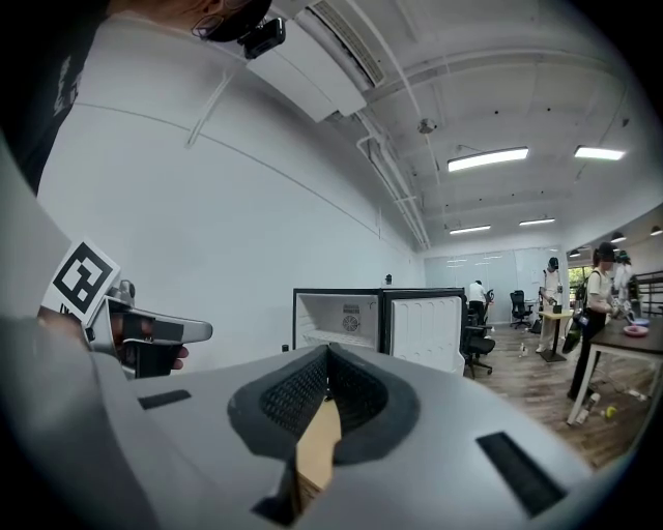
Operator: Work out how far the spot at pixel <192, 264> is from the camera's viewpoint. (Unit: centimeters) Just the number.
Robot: 61.3
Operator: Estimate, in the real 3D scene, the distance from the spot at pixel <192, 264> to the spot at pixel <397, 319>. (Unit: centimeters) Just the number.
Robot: 91.2
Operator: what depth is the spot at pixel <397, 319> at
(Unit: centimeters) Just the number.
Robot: 44.9
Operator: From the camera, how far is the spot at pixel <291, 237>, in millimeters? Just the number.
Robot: 1125
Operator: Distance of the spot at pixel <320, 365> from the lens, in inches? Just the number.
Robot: 3.8
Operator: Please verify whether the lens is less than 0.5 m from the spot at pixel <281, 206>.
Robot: no
